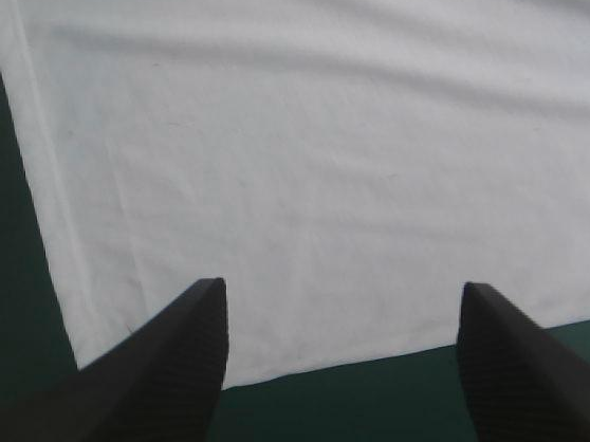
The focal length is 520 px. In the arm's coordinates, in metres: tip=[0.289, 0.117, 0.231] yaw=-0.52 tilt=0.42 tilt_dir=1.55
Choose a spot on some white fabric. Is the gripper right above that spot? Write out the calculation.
White fabric: pixel (353, 133)
Spot straight below the gripper: (399, 244)
Offset right in the image ≈ -0.025 m
Offset up in the image ≈ 0.057 m
Image right, in the arm's axes = (cos(yaw), sin(yaw)) = (cos(-0.52), sin(-0.52)) = (0.868, -0.497)
Image up, in the arm's axes = (-sin(yaw), cos(yaw)) = (0.497, 0.868)
Move = offset right × image right + offset up × image up = -0.025 × (0.868, -0.497) + 0.057 × (0.497, 0.868) = (0.007, 0.062) m
New position = tip + move = (0.289, 0.117) + (0.007, 0.062) = (0.296, 0.179) m
Distance to move = √(0.007² + 0.062²) = 0.062 m
Lined up (within 0.02 m)? 0.062 ≥ 0.02, so no
